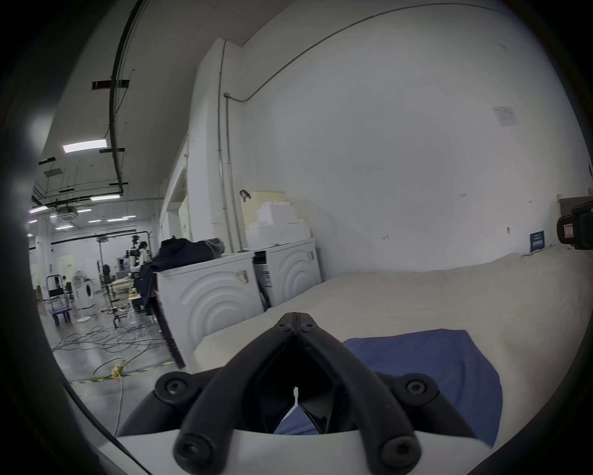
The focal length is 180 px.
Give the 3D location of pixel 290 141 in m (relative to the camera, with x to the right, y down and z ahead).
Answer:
(-0.076, -1.070, 1.748)

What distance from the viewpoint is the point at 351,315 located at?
679mm

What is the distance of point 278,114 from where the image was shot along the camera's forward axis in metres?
1.811

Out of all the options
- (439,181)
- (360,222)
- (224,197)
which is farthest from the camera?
(224,197)

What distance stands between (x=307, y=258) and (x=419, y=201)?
0.974 m

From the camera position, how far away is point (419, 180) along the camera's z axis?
39.66 inches

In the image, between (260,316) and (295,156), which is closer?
(260,316)

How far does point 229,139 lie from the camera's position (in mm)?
2004

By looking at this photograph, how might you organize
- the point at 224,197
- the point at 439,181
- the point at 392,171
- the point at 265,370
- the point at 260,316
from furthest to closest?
the point at 224,197
the point at 392,171
the point at 439,181
the point at 260,316
the point at 265,370

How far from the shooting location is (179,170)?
2670mm

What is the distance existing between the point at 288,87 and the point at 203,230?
2075 mm

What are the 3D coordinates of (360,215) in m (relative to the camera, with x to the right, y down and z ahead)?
(0.519, -0.187, 1.358)

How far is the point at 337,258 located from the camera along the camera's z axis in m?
1.551

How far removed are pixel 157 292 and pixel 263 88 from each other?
281.0 centimetres

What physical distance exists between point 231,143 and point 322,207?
1.544m

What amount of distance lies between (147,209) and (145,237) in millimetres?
3689

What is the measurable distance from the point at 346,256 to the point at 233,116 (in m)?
2.461

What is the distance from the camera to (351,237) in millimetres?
1435

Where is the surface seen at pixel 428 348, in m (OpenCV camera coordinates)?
(0.371, 0.313, 0.335)

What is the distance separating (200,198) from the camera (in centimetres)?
189.9

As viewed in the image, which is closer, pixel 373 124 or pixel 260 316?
pixel 260 316

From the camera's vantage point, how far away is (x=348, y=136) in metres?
1.312

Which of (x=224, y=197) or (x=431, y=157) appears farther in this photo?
(x=224, y=197)
